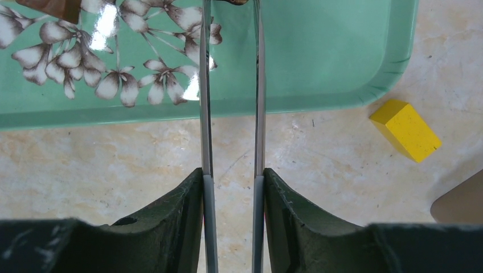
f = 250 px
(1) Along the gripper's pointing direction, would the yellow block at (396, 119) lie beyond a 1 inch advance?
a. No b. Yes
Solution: b. Yes
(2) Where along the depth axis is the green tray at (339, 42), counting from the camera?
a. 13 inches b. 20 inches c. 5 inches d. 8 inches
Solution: d. 8 inches
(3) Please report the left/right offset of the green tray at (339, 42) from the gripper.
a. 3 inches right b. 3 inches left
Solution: a. 3 inches right
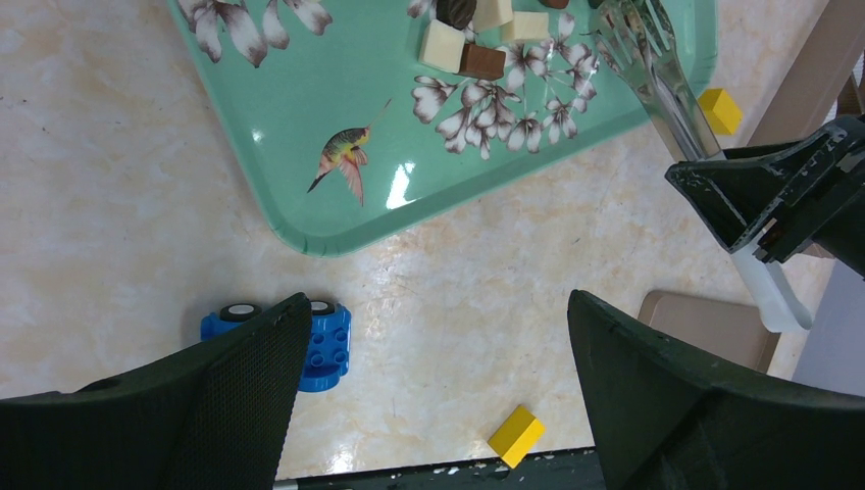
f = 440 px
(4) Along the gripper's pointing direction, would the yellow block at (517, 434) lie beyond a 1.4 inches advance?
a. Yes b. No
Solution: a. Yes
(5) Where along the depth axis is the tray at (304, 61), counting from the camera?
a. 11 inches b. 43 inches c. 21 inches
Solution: a. 11 inches
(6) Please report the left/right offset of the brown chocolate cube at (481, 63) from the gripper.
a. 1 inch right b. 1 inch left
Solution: a. 1 inch right
